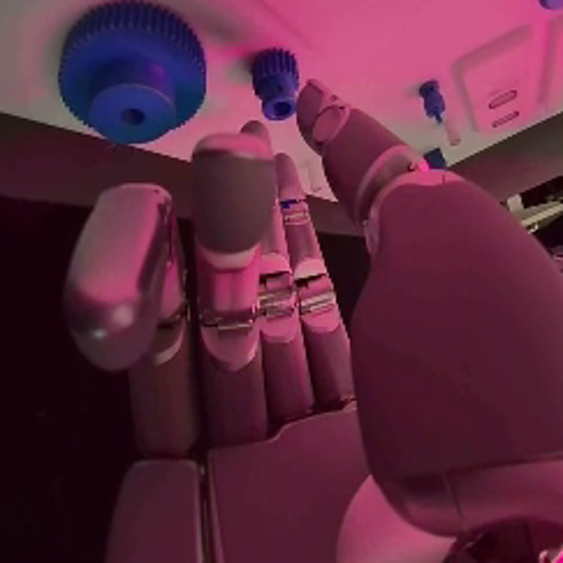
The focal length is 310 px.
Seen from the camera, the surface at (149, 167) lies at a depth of 7.9 inches.
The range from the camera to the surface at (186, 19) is 4.0 inches.
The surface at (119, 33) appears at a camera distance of 3.4 inches.
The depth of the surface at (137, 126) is 4.6 inches.
